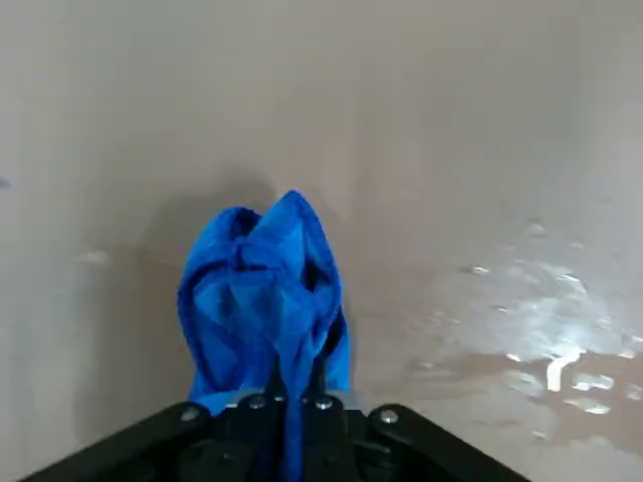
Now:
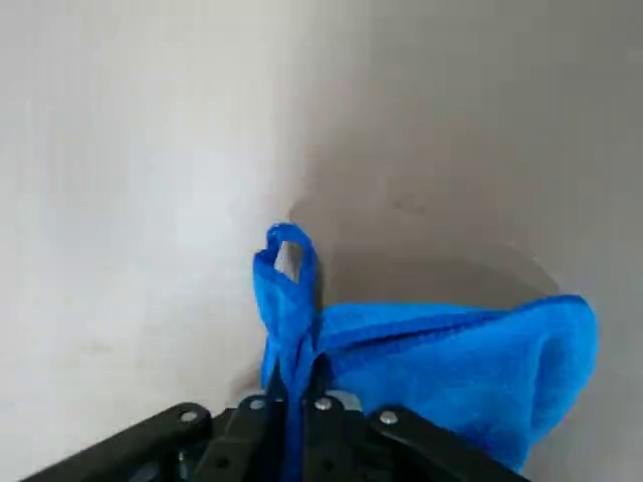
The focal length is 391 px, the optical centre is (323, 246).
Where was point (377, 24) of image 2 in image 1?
out of view
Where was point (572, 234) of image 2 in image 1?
[92, 177]
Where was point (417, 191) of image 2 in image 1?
out of view
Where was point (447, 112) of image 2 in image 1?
out of view
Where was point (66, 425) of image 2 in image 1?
out of view
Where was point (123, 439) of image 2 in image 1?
on the gripper
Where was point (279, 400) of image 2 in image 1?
on the gripper
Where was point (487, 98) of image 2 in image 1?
out of view
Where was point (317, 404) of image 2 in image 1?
on the gripper
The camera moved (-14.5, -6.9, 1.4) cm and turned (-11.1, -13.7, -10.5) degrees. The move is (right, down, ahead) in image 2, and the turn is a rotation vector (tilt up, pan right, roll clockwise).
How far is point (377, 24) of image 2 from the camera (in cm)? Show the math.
Match in image 1: out of view, so can't triangulate
Depth by eye ≈ 13.9 cm
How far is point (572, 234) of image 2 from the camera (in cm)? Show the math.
Match in image 1: (92, 177)
Lens distortion: small
Without the rotation = (92, 177) rotated by (11.1, 13.7, 10.5) degrees = (216, 75)
Parallax in x = 216 − 572 = -356 px
Pixels from centre = 216 − 323 = -107 px
Depth = (focal length × move right − pixels from centre × move ahead) ÷ parallax = (391 × (-14.5) − (-107) × 1.4) ÷ (-356) = (-5669.5 − (-149.8)) ÷ (-356) = -5519.7 ÷ (-356) = 15.5 cm
